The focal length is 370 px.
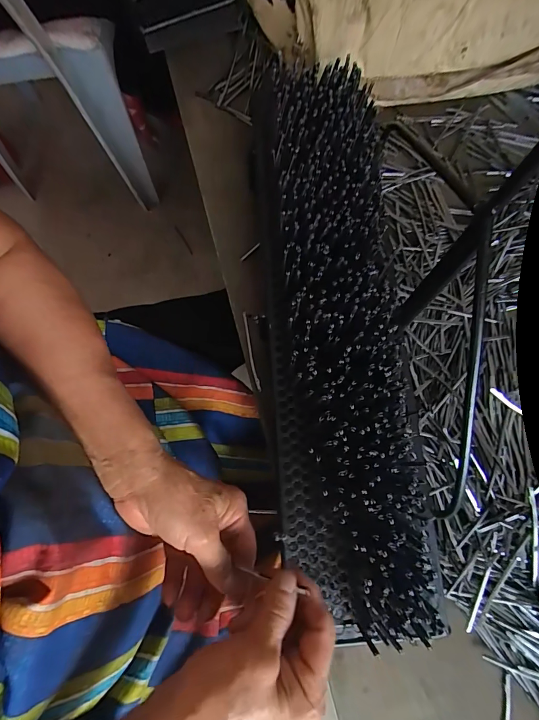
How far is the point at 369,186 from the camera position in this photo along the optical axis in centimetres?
40.0

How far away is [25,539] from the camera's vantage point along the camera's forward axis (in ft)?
0.71

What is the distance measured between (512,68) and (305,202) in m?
0.41

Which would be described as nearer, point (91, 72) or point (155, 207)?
point (91, 72)

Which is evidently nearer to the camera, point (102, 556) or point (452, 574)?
point (102, 556)

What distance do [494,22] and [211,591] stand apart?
753mm

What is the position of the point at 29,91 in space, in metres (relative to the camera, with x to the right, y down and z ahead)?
(-0.667, -0.744, 1.074)

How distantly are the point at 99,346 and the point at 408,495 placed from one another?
0.926 ft

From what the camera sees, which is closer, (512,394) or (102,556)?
(102,556)

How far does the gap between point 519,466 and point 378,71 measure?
0.56m

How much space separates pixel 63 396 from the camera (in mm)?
276

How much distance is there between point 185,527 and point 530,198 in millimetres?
602

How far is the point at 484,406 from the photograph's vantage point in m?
0.43

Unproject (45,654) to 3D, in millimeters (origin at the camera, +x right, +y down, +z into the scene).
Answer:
(-138, 181, 221)

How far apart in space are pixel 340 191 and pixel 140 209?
843 millimetres

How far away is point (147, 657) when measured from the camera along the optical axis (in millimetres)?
335

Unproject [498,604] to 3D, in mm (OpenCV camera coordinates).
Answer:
(245, 262, 387)

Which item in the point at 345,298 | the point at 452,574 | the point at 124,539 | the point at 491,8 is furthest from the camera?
the point at 491,8

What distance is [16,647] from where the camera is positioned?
20.5cm

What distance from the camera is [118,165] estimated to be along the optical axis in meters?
0.94

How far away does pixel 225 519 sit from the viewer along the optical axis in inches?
11.29

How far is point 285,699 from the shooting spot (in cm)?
21.9

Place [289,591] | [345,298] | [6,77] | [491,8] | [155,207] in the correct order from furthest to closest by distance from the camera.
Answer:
[155,207]
[6,77]
[491,8]
[345,298]
[289,591]
